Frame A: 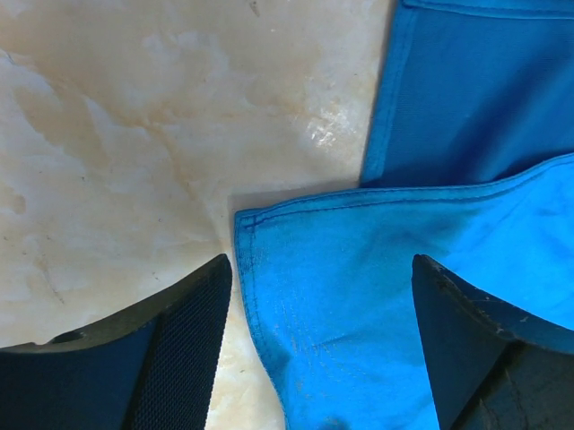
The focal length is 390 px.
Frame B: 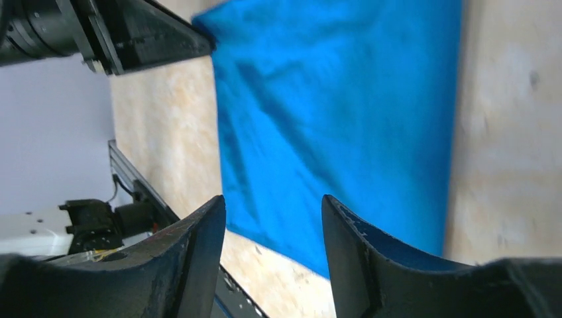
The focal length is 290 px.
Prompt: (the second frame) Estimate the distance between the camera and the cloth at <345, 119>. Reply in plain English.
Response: I'd estimate 20.6 cm.

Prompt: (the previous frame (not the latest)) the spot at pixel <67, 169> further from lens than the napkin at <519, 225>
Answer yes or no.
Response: No

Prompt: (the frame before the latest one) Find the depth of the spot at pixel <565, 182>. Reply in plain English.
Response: Close to 19.4 cm.

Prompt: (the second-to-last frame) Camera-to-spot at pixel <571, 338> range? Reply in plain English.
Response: About 6.8 cm from the camera.

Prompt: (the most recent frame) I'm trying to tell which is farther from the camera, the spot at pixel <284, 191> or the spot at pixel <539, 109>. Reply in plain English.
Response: The more distant is the spot at pixel <284, 191>.

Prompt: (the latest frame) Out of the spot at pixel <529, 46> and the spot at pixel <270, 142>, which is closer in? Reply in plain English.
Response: The spot at pixel <529, 46> is in front.

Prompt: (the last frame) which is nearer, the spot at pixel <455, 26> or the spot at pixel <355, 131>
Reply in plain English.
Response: The spot at pixel <455, 26> is in front.

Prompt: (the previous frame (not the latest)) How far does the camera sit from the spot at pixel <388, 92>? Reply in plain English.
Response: About 14.5 cm.

